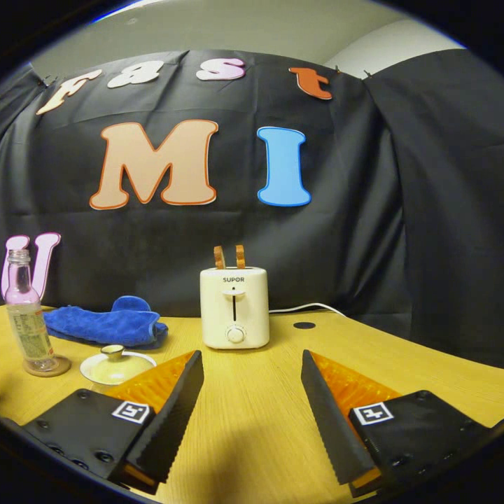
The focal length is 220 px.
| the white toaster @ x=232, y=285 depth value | 386 mm |
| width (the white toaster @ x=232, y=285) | 124 mm |
